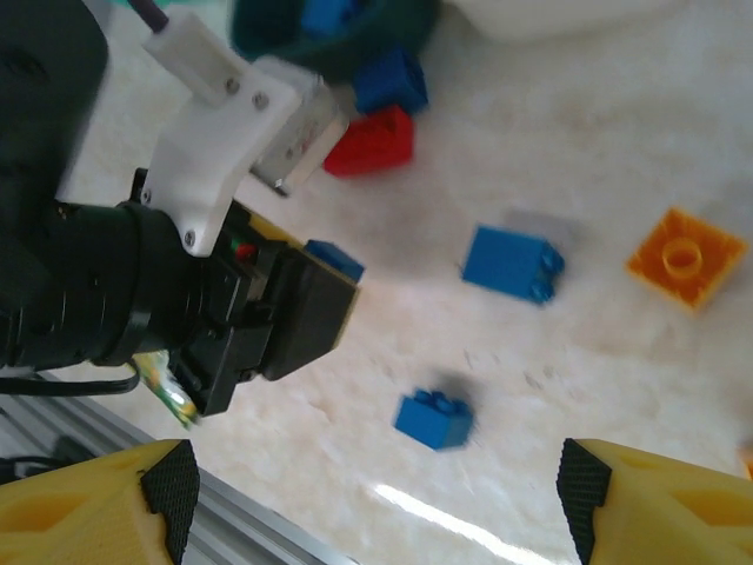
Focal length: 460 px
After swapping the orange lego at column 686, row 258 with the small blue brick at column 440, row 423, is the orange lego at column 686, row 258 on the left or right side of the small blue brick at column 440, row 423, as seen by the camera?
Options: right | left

left

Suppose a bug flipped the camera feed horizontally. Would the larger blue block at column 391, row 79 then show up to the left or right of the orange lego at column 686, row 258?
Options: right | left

right

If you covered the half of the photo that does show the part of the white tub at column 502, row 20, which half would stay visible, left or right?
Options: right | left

left

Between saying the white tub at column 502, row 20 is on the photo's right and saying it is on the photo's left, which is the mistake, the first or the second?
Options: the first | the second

the second

